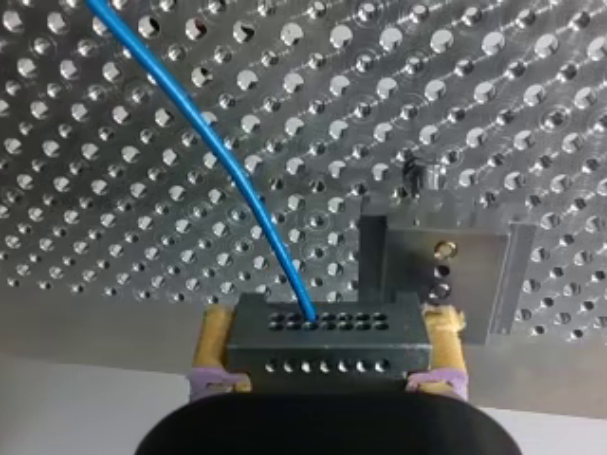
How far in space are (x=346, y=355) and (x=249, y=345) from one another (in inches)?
0.75

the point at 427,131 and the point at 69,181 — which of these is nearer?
the point at 427,131

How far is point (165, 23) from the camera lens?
0.789ft

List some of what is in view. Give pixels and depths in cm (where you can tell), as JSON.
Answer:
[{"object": "grey holder", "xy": [435, 272], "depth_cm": 15.1}, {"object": "blue cable", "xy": [211, 143]}]

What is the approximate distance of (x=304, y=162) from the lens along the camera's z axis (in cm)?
26.7

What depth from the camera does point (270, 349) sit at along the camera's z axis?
0.110m

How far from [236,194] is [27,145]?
4.09 inches

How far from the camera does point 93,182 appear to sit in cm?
29.4

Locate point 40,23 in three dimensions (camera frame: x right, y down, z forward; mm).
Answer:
(-111, -86, 249)

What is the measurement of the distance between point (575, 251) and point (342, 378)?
202mm

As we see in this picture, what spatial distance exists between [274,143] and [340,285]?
0.088 metres

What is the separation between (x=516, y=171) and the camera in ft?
0.830

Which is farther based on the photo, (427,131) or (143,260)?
(143,260)

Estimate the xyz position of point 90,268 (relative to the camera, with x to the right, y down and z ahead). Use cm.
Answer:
(-12.0, 2.3, 32.6)

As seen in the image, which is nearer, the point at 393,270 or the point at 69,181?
the point at 393,270

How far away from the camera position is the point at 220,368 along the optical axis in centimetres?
11.4

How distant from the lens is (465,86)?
0.235 m

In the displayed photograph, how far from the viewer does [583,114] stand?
0.234 meters
